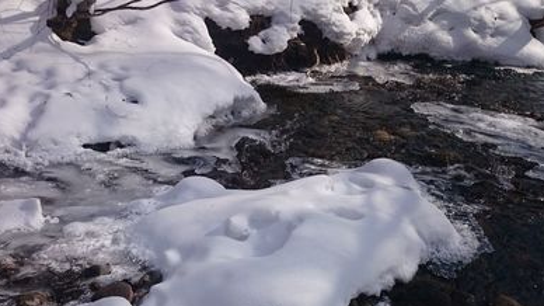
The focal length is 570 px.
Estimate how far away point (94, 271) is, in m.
3.238
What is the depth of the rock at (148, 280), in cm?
317.1
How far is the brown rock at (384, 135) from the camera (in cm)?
550.0
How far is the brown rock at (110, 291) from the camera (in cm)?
304.1
